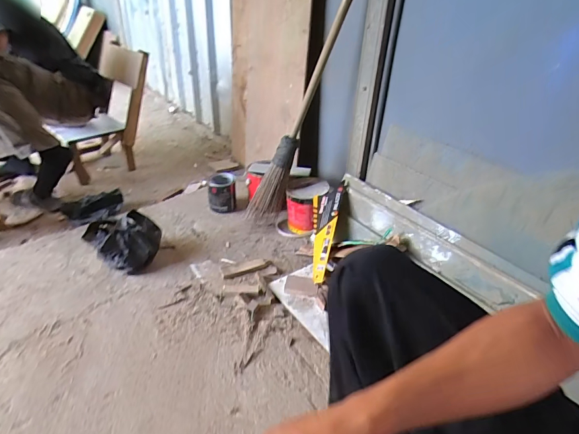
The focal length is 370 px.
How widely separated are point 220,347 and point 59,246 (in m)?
0.710

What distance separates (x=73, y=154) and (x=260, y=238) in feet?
2.947

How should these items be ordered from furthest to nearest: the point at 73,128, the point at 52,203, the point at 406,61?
the point at 73,128, the point at 52,203, the point at 406,61

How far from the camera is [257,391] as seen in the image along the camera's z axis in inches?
32.71

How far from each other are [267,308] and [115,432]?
44.1 centimetres

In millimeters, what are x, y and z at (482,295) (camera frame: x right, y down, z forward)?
(475, 192, 910)

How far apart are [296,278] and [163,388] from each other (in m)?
0.445

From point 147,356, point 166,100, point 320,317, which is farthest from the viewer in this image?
point 166,100

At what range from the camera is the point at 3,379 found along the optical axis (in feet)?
2.782

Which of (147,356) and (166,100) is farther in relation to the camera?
(166,100)

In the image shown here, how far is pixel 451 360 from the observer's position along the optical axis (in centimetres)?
34.9

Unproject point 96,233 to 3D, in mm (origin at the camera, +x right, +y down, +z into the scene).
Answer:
(-581, 49, 1117)

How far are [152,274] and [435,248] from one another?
0.835m

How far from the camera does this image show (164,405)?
0.813 metres

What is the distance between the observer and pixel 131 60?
5.198 feet

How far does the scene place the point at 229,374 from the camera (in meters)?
0.866

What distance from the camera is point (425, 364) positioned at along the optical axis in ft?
1.154

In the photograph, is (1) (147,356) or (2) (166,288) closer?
(1) (147,356)

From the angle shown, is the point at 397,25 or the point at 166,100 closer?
the point at 397,25

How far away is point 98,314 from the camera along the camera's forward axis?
39.88 inches

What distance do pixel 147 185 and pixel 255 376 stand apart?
1159mm

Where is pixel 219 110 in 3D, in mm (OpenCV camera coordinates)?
(-385, -585, 2042)

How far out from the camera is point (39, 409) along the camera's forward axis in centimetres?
78.4
